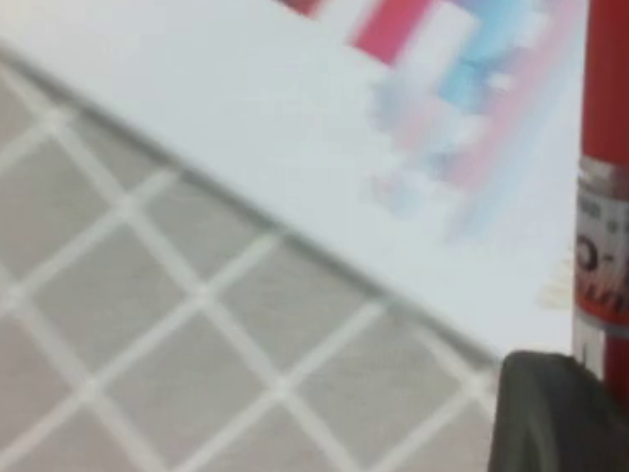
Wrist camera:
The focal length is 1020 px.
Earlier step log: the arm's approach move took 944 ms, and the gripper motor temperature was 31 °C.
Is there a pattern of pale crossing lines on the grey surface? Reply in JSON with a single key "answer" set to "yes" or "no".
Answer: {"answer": "yes"}
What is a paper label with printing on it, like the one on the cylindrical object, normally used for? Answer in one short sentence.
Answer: It is used to identify a product or give information about it.
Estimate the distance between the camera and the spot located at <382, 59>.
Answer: The spot located at <382, 59> sits about 0.341 meters away.
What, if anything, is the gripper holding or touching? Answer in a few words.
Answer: A red cylindrical object with a label
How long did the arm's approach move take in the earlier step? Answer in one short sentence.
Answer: The arm's approach move took 944 ms.
